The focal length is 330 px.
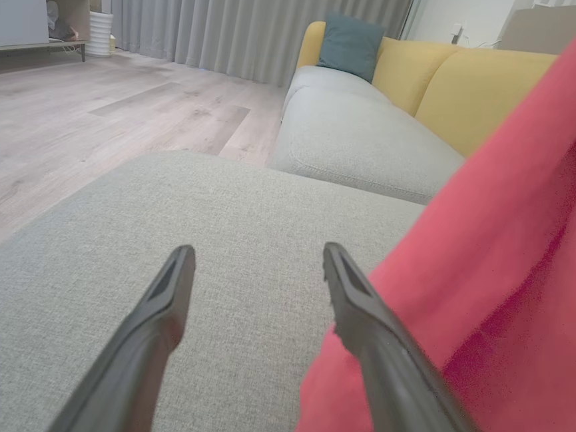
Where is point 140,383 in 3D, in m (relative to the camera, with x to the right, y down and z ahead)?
(-0.029, 0.034, 0.061)

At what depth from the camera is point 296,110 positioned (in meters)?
1.132

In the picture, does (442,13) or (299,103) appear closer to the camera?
(299,103)

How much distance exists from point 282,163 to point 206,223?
441 mm

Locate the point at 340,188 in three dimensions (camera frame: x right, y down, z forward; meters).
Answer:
(0.080, -0.042, 0.510)

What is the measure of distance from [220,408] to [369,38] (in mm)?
2881

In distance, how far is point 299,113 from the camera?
41.31 inches

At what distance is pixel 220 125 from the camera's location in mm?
1907

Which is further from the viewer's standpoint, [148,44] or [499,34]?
[148,44]

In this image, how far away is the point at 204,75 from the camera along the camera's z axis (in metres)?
3.201

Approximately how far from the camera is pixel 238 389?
199 mm

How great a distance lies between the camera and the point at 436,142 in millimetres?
1058

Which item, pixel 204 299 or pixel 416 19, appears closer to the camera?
pixel 204 299

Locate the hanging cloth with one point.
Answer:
[550,271]

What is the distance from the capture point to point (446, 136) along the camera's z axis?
127.3 centimetres

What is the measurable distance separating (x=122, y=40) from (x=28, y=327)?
4202 mm

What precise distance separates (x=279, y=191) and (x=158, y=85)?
2.388 meters

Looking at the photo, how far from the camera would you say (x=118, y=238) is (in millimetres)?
286
